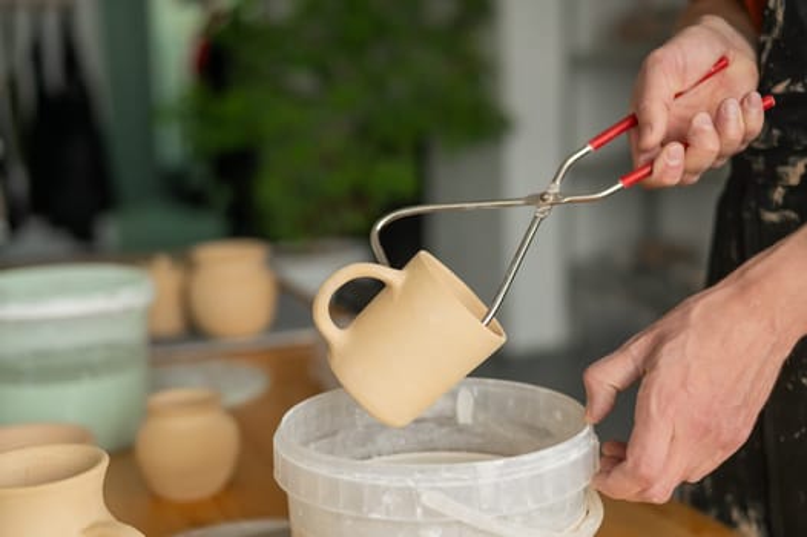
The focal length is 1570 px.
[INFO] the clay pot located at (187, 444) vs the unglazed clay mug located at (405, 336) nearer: The unglazed clay mug.
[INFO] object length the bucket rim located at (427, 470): 18.2 centimetres.
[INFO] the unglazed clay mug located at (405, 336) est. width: 8.7 centimetres.
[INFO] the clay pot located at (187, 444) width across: 8.3 centimetres.
